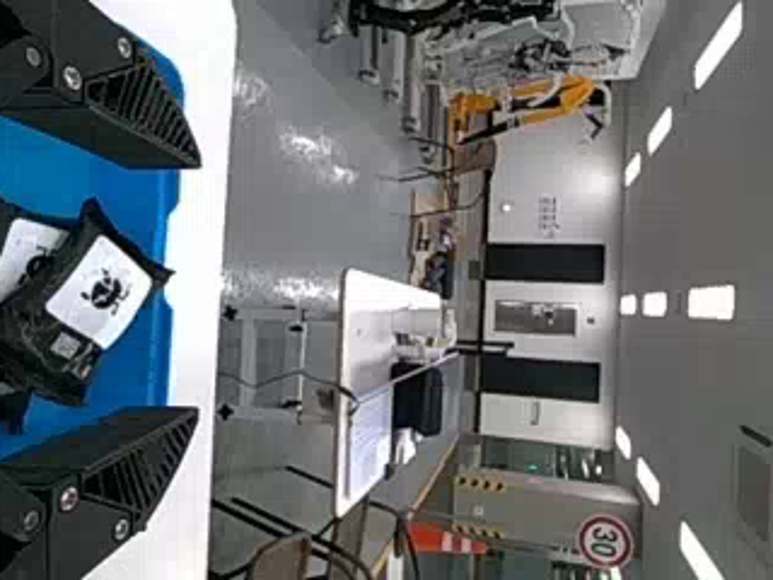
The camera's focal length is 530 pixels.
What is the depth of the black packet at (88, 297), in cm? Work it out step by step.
Actual size ~ 12.2 cm
Edges: (10, 381), (136, 247)
Size in the image = sqrt((136 - 10)**2 + (381 - 247)**2) = 184 px
Distance from the camera = focal length * actual size / size in the image = 530 * 12.2 / 184 = 35.1 cm
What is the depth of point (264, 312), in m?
1.411
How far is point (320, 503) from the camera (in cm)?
281.8
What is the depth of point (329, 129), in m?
3.035
